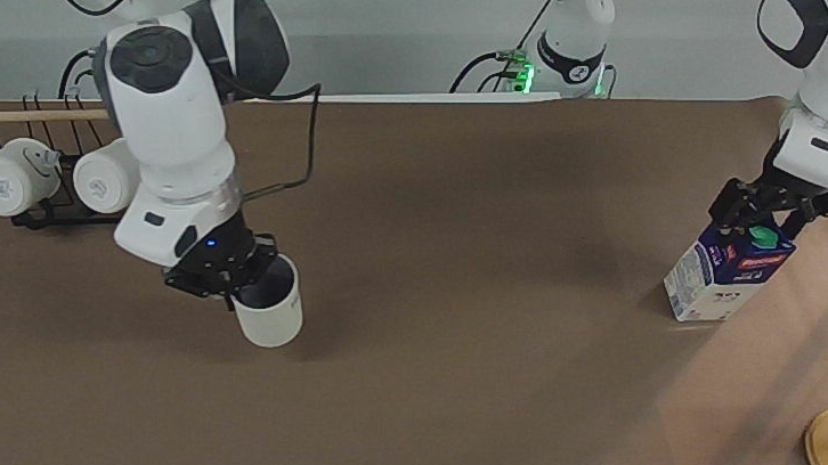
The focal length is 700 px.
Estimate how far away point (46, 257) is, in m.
1.04
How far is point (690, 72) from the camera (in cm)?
205.4
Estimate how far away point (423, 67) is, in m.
2.01
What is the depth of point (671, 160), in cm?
117.4
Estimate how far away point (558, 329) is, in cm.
98.9
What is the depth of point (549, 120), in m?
1.23
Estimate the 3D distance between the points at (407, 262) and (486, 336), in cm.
16.2
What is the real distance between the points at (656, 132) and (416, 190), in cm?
43.9
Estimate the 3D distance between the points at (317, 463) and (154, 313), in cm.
31.7
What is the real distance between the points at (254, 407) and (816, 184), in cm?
68.6
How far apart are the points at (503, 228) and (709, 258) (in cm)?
29.4
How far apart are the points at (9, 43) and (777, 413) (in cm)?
189.8
